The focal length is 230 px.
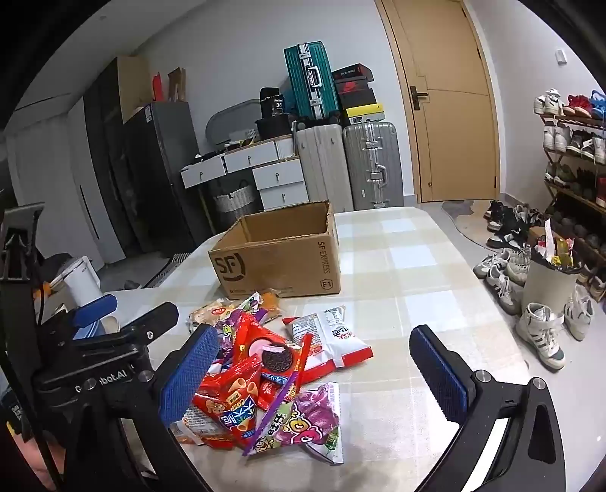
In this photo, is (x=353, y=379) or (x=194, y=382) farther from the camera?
(x=353, y=379)

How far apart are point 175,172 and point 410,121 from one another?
223.0 cm

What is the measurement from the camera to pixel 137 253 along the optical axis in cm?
230.3

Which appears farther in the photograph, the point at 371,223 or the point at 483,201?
the point at 483,201

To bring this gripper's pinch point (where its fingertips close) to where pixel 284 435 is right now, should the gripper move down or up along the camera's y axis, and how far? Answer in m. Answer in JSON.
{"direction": "down", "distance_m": 0.116}

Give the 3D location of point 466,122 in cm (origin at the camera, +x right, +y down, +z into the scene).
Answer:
(154.7, -142.3, 166.8)

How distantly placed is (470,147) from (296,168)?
183.2 cm

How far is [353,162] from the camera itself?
4.949 ft

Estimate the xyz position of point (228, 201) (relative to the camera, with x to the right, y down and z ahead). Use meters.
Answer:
(-0.712, -0.503, 1.795)

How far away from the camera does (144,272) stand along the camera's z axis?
1928 millimetres

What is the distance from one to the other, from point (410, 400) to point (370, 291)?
19.9 centimetres

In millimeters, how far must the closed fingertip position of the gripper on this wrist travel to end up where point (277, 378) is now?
123

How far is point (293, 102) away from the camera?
1573 millimetres

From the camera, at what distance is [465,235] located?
1.419m

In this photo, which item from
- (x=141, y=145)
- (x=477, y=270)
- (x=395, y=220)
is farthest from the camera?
(x=141, y=145)

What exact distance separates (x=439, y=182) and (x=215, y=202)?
2.201 meters

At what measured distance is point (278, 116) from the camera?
1.489m

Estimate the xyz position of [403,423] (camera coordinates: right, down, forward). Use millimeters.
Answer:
(89, 161, 179)

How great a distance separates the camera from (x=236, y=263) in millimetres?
369

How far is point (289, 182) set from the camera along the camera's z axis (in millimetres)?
1663

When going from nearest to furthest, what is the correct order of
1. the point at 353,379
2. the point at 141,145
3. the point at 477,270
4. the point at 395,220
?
the point at 353,379, the point at 395,220, the point at 477,270, the point at 141,145

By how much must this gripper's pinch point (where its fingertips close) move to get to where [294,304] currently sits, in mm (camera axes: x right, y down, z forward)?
(-34, 34, 251)

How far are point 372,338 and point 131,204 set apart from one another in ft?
9.051

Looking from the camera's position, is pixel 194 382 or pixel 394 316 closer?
pixel 194 382

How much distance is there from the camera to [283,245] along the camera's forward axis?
346 millimetres

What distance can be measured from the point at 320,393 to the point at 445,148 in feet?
8.108

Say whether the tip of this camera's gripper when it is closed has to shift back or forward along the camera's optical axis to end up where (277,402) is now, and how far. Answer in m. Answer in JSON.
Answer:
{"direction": "forward", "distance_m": 0.059}
